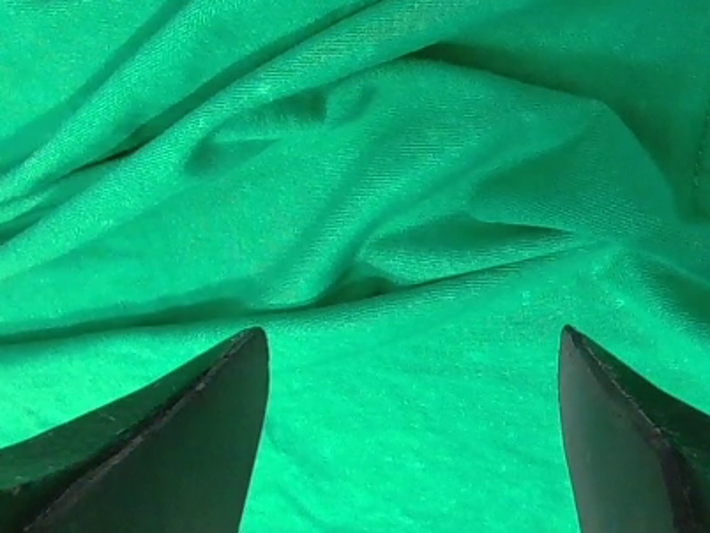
Would the green cloth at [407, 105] remain out ahead of the end effector after it moves 20 mm forward? True or false?

true

So if I just push forward from here, do I pass within 10 mm of the green cloth? True or false?

false

